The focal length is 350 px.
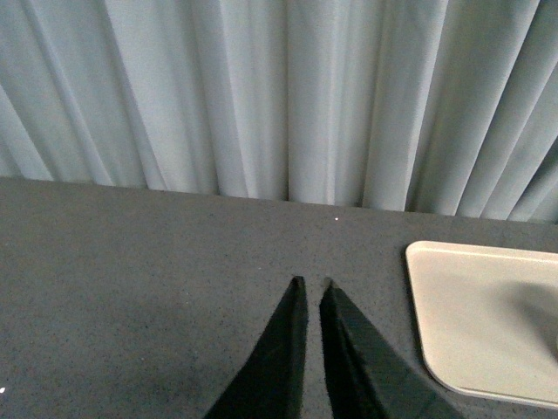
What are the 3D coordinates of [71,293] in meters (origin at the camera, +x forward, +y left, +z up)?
(0.441, 0.266, -0.101)

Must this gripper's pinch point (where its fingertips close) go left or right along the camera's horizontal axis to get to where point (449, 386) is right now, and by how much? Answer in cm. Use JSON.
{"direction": "right", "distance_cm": 15.3}

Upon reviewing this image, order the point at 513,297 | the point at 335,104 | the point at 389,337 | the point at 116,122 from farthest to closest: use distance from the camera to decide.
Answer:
the point at 116,122 > the point at 335,104 > the point at 513,297 > the point at 389,337

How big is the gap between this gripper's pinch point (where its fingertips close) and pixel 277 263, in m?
0.392

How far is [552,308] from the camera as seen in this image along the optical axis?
41.5 cm

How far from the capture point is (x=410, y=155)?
521mm

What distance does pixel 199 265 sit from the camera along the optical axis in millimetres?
488

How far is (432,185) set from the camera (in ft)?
1.894

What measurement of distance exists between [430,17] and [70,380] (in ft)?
1.807

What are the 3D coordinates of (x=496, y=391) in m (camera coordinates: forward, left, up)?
(0.327, -0.207, -0.168)

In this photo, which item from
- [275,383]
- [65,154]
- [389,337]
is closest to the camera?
[275,383]

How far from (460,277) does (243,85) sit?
40.8cm

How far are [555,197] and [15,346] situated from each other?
0.754 metres

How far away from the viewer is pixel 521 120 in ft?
1.485

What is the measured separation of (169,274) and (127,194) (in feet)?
0.885

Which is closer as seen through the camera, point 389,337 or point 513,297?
point 389,337

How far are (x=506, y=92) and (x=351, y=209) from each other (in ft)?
0.919

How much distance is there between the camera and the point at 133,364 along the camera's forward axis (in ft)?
1.168

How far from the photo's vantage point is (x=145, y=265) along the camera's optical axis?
0.488 meters

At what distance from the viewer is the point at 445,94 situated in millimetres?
493

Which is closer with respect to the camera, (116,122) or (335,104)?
(335,104)

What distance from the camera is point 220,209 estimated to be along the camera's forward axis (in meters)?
0.618

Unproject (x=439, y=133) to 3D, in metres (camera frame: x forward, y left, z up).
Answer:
(0.529, -0.246, 0.123)

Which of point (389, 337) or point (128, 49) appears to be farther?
point (128, 49)

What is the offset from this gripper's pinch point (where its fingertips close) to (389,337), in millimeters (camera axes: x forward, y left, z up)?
(281, -113, -114)

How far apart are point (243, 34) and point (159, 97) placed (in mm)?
169

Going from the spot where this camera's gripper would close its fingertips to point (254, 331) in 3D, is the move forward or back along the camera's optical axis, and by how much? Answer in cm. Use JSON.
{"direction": "forward", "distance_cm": 29.0}
